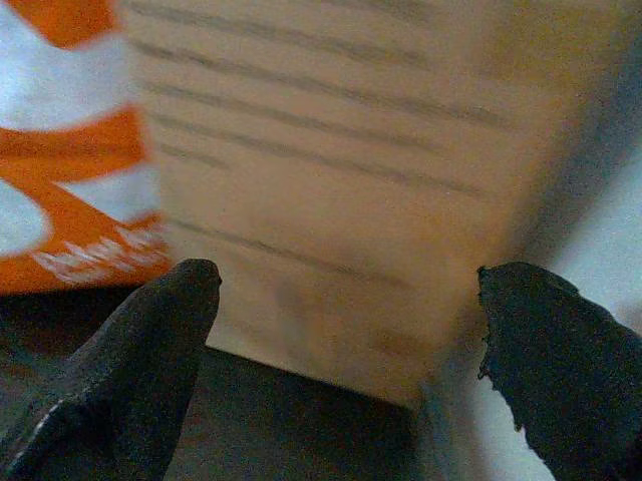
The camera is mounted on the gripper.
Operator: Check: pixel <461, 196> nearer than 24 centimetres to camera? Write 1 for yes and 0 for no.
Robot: 1
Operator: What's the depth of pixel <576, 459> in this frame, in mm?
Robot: Depth: 66 millimetres.
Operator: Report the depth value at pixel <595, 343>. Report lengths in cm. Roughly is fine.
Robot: 7 centimetres from the camera.
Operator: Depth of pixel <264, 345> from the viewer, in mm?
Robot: 262 millimetres.
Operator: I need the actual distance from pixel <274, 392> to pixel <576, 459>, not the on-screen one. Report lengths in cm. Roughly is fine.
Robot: Around 25 centimetres.
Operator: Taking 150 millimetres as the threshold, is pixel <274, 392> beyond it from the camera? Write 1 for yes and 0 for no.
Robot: 1
